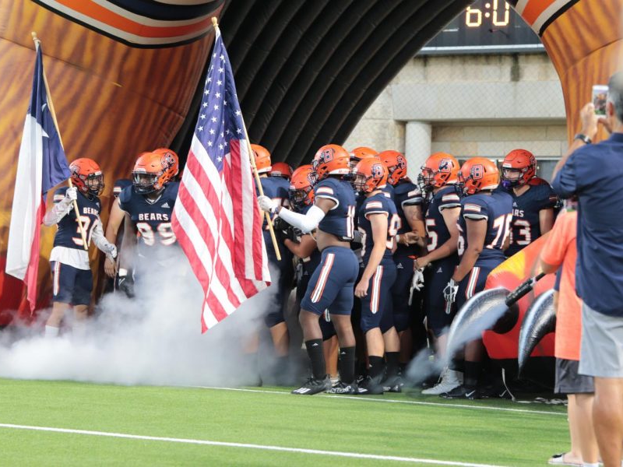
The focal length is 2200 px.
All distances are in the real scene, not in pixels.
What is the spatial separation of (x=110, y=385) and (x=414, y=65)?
2653 centimetres

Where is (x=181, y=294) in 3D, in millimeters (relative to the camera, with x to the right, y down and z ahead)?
(-1085, 512, 18430)

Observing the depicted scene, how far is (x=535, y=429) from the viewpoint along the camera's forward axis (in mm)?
13389

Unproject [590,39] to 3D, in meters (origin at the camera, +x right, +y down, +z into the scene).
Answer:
(2.15, -1.50, 16.95)

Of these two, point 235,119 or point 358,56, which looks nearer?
point 235,119

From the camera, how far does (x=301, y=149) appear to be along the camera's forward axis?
97.3 ft

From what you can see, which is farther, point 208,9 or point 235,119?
point 208,9

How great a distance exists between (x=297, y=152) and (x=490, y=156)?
549 inches

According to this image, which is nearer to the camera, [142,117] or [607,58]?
[607,58]

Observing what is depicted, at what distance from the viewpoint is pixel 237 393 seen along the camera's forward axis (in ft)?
54.1

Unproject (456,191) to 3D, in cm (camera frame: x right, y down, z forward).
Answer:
(122, -36, 1846)

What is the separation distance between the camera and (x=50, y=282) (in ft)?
66.4

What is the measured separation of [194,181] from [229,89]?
0.94 metres

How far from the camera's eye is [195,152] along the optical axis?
16741mm

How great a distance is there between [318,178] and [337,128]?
12760 millimetres

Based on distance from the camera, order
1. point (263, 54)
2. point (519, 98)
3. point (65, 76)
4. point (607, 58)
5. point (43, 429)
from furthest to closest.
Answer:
1. point (519, 98)
2. point (263, 54)
3. point (65, 76)
4. point (607, 58)
5. point (43, 429)

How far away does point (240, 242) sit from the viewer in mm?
17004

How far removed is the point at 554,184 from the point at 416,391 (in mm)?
9337

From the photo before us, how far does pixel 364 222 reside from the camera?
18.0m

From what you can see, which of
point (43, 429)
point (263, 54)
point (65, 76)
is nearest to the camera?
point (43, 429)

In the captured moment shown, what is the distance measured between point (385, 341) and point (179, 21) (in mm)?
4890

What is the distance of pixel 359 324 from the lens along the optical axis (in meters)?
18.8

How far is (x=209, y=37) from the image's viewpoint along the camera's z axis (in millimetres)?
23196
